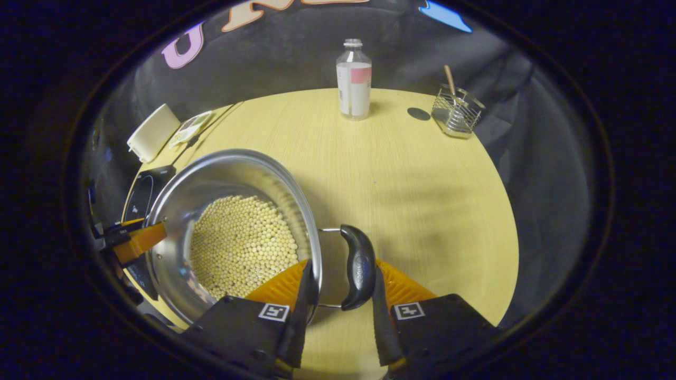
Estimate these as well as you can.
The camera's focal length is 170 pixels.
the yellow wood-grain table at (412, 200) depth	0.211 m
nearer item, pixel (288, 91) vs pixel (307, 304)	pixel (307, 304)
camera range to pixel (293, 303)	0.074 m
distance camera to pixel (231, 267)	0.159 m
estimated depth of pixel (363, 282)	0.101 m
line length the yellow wood-grain table at (412, 200) to pixel (363, 282)	0.149 m
distant one of pixel (348, 76), pixel (474, 246)	pixel (348, 76)
